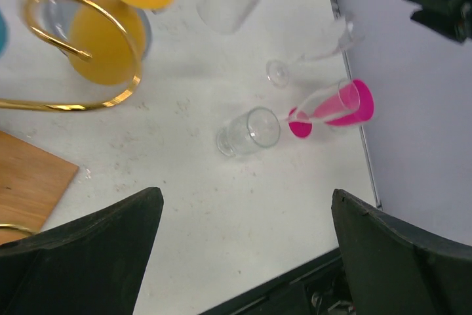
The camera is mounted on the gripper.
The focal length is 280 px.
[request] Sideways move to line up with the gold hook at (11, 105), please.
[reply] Maybe 0.315 m to the left.
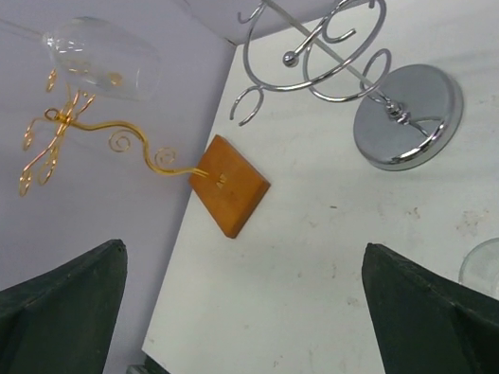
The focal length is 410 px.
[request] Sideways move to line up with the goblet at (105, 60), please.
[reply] Maybe 0.131 m to the left.
